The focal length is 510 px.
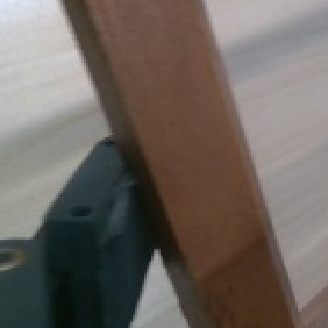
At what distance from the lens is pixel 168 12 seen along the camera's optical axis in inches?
2.78

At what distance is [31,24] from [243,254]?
6.38 inches

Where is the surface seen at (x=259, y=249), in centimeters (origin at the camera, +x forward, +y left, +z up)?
(8.5, -1.6, -1.5)

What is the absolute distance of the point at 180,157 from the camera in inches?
2.94

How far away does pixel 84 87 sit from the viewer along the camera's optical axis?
20.2 centimetres

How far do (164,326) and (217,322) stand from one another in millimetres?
83

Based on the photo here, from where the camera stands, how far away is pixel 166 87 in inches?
2.83

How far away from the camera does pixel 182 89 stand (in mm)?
73

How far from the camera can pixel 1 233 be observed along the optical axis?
16.6 centimetres

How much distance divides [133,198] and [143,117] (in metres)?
0.013

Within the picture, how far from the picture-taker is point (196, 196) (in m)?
0.077

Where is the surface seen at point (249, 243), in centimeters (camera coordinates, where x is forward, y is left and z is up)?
(8.4, -1.5, -1.3)

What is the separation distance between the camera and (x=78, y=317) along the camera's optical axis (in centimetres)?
7.1

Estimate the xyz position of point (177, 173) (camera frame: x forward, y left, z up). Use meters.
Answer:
(0.075, -0.002, -0.001)

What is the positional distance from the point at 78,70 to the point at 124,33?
0.466 feet

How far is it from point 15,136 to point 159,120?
12.3 cm

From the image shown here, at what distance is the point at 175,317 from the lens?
16.5 cm
